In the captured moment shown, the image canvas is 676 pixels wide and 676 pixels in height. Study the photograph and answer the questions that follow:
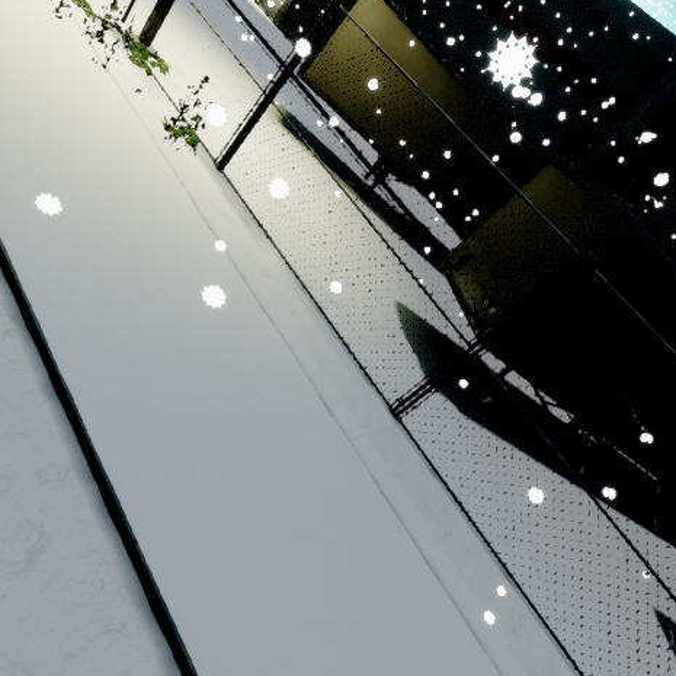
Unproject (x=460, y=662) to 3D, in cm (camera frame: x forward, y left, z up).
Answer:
(397, -104, -274)

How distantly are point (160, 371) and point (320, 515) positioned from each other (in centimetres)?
179

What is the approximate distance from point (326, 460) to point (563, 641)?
3.87 metres

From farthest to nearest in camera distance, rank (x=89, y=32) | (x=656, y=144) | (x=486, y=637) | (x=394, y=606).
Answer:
(x=656, y=144)
(x=89, y=32)
(x=486, y=637)
(x=394, y=606)

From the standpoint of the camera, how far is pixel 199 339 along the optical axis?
173 inches

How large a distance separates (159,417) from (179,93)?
763cm

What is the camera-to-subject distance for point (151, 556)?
2832 mm

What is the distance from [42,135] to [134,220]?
1210 mm

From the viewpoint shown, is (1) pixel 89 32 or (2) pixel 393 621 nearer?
(2) pixel 393 621

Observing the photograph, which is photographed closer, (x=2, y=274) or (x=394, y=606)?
(x=2, y=274)

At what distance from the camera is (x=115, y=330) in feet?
12.3

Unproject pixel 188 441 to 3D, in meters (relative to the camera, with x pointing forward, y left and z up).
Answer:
(3.54, 1.13, -0.77)

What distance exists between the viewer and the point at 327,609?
3410mm

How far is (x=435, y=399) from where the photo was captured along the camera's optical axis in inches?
302

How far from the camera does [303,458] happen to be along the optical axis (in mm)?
4295

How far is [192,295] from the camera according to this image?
4740mm

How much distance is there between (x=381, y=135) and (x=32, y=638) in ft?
42.2

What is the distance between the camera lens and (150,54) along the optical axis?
9.06 metres

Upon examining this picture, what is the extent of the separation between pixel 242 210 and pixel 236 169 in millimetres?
1412

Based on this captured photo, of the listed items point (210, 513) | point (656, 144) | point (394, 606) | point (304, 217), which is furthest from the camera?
point (656, 144)

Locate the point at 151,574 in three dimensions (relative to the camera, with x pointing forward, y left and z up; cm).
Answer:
(291, 114, -145)

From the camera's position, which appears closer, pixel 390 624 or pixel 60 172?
pixel 390 624

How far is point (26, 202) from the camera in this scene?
4008mm
